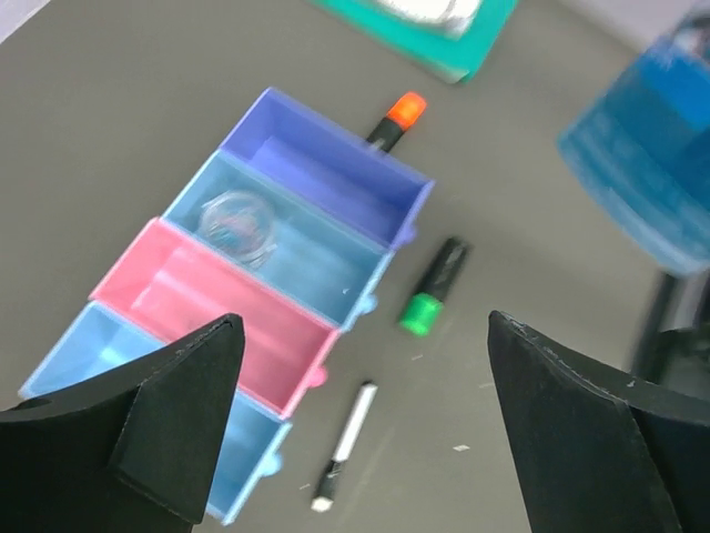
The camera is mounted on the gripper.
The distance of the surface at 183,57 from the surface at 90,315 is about 29.2 cm.
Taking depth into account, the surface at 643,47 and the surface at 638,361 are 41.1 cm apart.
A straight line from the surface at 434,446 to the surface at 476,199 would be 25.2 cm long.
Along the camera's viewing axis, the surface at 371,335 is 40.7 cm out.
